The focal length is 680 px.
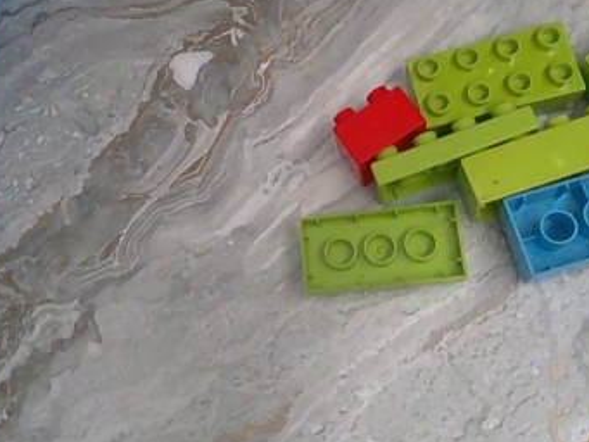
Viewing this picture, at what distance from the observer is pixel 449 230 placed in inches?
10.92

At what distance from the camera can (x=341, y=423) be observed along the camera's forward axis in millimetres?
276

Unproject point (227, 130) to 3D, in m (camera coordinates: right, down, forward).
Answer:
(-0.032, -0.042, 0.312)

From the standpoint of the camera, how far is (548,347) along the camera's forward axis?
0.271 metres

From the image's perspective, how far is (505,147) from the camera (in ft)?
0.853

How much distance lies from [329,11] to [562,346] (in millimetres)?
177

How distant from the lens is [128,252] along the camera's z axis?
1.004 feet

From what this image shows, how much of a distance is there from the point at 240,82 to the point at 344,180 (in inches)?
2.72

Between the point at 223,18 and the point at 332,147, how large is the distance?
87 mm

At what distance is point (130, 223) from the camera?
0.309m

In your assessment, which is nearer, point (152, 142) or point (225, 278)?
point (225, 278)

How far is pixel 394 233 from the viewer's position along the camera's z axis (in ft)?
0.924

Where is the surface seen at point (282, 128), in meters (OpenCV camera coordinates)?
(-0.006, -0.042, 0.308)

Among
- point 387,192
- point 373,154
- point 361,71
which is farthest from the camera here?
point 361,71

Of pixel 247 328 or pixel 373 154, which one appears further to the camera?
pixel 247 328

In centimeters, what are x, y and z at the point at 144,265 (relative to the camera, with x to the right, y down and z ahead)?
(-6.8, 2.0, 30.3)

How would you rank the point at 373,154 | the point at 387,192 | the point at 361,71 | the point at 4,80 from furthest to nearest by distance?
the point at 4,80 > the point at 361,71 > the point at 387,192 > the point at 373,154

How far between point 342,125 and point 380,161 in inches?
0.85

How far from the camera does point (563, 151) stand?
256mm

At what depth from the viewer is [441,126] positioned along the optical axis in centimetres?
27.9

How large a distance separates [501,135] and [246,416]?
0.151m

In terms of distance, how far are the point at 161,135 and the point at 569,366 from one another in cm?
19.9

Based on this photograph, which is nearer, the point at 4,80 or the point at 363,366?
the point at 363,366
